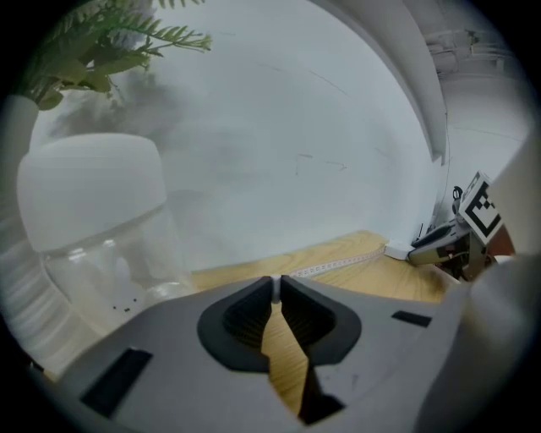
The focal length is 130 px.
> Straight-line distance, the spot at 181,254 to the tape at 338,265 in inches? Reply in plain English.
The Euclidean distance from the spot at 181,254 to the tape at 338,265 measures 8.8 inches.
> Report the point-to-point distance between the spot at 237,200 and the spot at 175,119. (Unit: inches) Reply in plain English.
Measured point to point, the spot at 237,200 and the spot at 175,119 are 4.5 inches apart.
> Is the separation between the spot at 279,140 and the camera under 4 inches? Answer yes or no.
no
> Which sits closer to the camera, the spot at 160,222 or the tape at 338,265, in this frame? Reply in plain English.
Weighing the spot at 160,222 against the tape at 338,265 for camera distance, the nearer is the spot at 160,222.
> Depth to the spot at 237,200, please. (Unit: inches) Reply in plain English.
Looking through the camera, the spot at 237,200 is about 5.9 inches away.
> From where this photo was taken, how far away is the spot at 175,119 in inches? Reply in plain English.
Relative to the camera, the spot at 175,119 sits at a depth of 3.7 inches.
